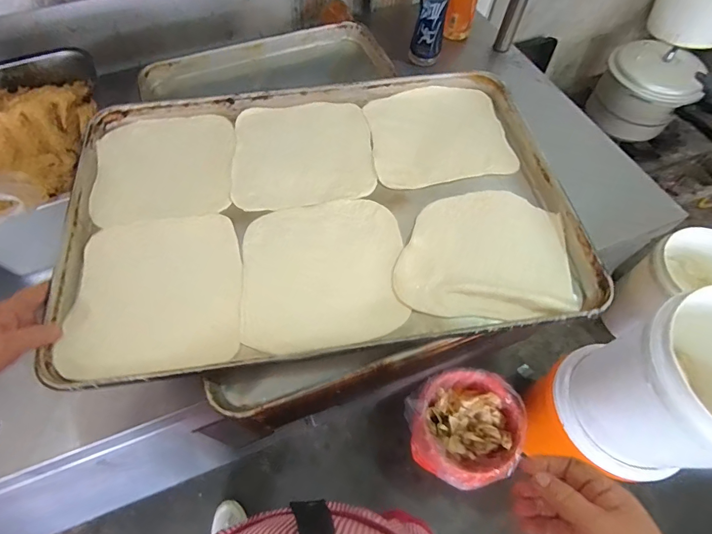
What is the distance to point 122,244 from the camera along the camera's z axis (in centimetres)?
45.9

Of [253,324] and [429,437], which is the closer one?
[253,324]

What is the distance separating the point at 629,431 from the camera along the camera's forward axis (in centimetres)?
85.3

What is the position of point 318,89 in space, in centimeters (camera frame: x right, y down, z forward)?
(-5.7, -26.5, 58.9)

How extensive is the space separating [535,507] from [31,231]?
0.646m

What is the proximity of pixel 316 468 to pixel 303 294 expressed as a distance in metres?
0.962

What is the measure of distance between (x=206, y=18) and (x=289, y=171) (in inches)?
25.76

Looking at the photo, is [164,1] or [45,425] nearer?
[45,425]

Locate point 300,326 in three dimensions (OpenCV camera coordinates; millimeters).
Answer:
(-62, 66, 433)

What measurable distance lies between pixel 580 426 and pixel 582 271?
2.173 feet

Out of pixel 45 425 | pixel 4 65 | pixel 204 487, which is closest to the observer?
pixel 45 425

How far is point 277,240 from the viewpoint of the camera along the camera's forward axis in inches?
18.55

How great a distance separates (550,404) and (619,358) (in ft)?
0.711

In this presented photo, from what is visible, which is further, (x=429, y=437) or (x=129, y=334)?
(x=429, y=437)

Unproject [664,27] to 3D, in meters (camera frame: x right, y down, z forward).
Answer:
(0.995, -0.775, 1.345)

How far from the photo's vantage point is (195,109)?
568mm

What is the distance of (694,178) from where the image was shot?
152.9 centimetres

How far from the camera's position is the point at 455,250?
479 mm

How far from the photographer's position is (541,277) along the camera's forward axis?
1.523ft

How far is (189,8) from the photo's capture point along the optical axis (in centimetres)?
89.2

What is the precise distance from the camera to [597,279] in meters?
0.452

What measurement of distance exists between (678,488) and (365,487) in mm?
884

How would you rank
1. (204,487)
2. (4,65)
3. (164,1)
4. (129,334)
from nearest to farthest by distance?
(129,334), (4,65), (164,1), (204,487)
